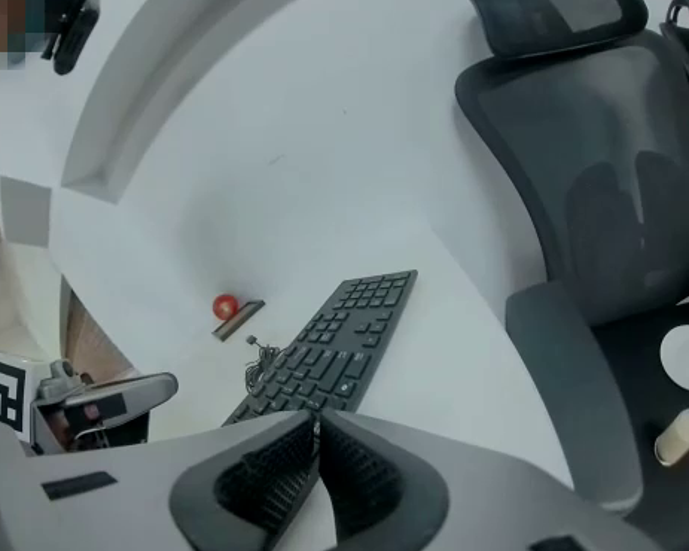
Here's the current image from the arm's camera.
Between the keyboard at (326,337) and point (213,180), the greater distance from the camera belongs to point (213,180).
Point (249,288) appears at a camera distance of twenty-five inches.
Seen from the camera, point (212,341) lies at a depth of twenty-two inches.
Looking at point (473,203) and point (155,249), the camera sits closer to point (473,203).
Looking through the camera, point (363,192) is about nineteen inches away.
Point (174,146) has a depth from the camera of nineteen inches.
